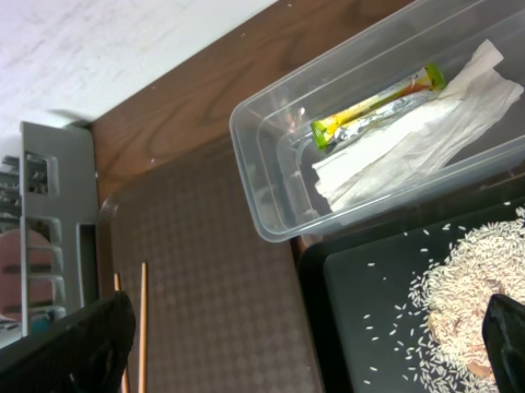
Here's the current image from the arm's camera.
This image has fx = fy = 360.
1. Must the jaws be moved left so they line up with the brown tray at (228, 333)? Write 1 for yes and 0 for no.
1
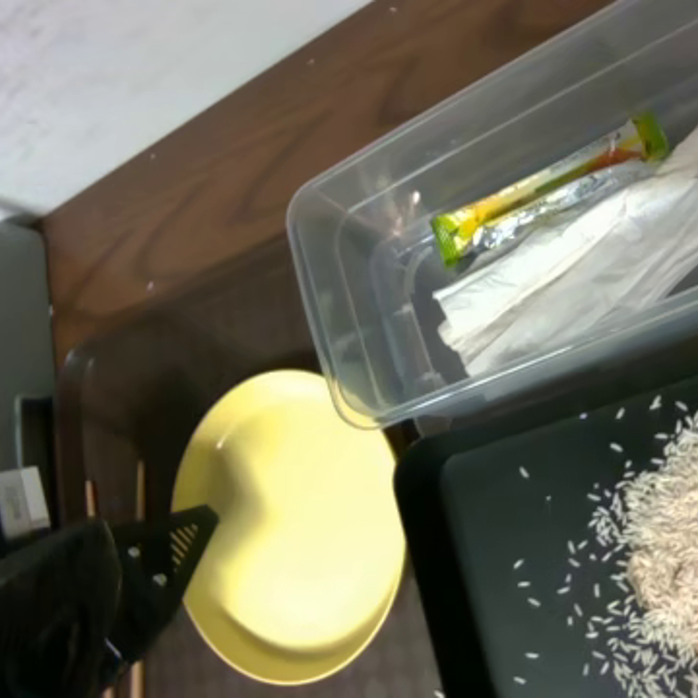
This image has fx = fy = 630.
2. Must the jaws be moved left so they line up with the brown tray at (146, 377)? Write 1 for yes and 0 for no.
1
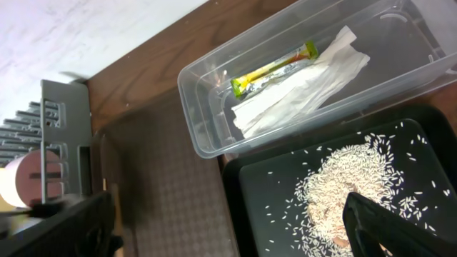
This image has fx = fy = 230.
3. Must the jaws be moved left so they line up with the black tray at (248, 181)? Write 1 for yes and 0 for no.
0
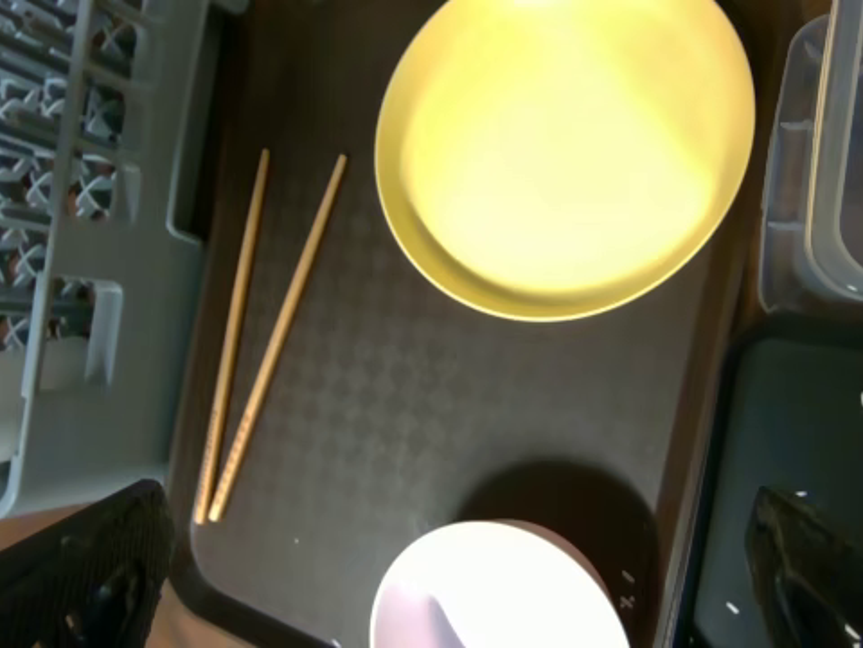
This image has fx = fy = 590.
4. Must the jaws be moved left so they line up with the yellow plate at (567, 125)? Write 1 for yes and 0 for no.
0
